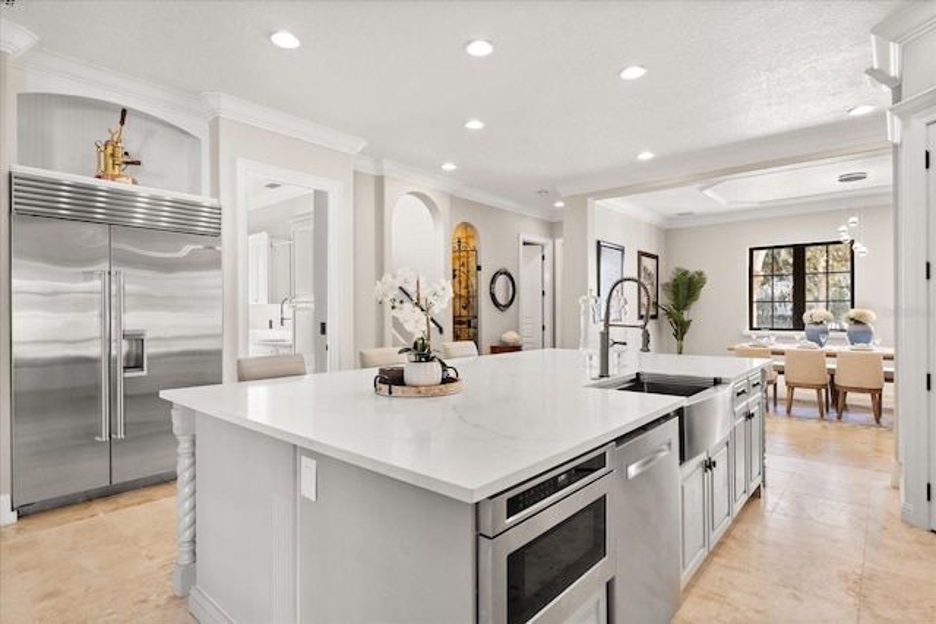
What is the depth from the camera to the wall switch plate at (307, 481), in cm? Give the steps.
Edge pixels: (308, 456), (308, 500)
Real span across the view ≈ 12.6 cm
Span in the image = 500 - 456 = 44 px
Focal length ≈ 500 px
Depth = focal length · real span / span in the image = 500 · 12.6 / 44 = 143.2 cm
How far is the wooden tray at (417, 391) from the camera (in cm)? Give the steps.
Edge pixels: (374, 389), (462, 387)
Real span across the view ≈ 35.3 cm
Span in the image = √((462 - 374)² + (389 - 387)²) = 88 px
Depth = focal length · real span / span in the image = 500 · 35.3 / 88 = 200.6 cm
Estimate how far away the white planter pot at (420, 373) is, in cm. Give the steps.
Edge pixels: (403, 374), (442, 373)
Real span across the view ≈ 15.9 cm
Span in the image = √((442 - 403)² + (374 - 373)²) = 39 px
Depth = focal length · real span / span in the image = 500 · 15.9 / 39 = 203.8 cm
